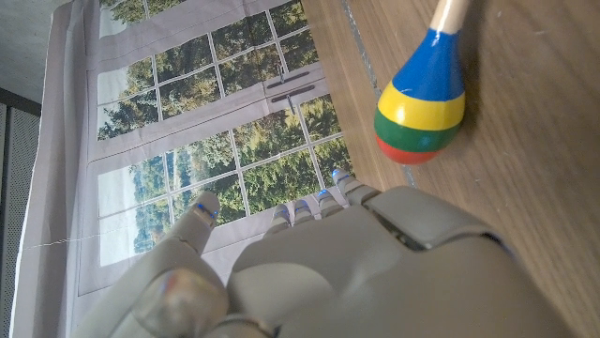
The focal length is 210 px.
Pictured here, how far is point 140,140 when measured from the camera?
61.1cm

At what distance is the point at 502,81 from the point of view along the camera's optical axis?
0.389 ft

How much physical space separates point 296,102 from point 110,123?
1.871 feet

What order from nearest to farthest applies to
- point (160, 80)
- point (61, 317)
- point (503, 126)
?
1. point (503, 126)
2. point (61, 317)
3. point (160, 80)

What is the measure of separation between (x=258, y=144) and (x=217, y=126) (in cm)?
13.1

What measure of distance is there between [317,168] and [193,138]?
0.357 m

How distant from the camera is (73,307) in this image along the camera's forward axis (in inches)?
19.99

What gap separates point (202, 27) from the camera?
2.245ft

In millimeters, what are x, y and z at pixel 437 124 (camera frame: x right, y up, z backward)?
(91, 29, -135)

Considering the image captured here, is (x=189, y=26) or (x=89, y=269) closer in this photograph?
(x=89, y=269)

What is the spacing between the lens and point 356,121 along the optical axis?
1.316 ft

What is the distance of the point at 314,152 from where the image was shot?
0.545 m

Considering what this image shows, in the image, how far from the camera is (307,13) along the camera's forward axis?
1.941 feet

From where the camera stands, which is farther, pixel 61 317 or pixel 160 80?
pixel 160 80

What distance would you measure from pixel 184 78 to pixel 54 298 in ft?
2.022

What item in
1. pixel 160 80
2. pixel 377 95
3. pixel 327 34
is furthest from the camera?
pixel 160 80

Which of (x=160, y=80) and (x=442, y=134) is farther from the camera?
(x=160, y=80)

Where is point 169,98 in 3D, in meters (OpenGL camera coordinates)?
(-0.383, 0.212, -0.637)

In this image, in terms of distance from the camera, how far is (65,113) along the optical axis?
25.60 inches

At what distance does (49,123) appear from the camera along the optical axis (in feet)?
2.099

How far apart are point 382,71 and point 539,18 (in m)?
0.164

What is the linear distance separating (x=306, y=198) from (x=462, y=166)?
37.6cm

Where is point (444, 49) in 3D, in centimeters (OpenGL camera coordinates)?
(8.6, 6.6, -12.1)
